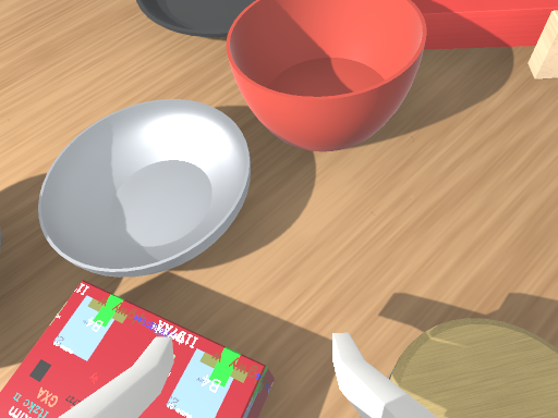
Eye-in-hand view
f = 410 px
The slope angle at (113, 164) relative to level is 28°.
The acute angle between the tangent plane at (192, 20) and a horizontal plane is 2°.
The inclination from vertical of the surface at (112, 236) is 69°.
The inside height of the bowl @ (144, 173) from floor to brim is 3 centimeters.
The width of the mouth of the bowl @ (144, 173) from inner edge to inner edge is 13 centimeters.
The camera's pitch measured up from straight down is 34°.
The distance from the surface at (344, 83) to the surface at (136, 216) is 18 centimeters.
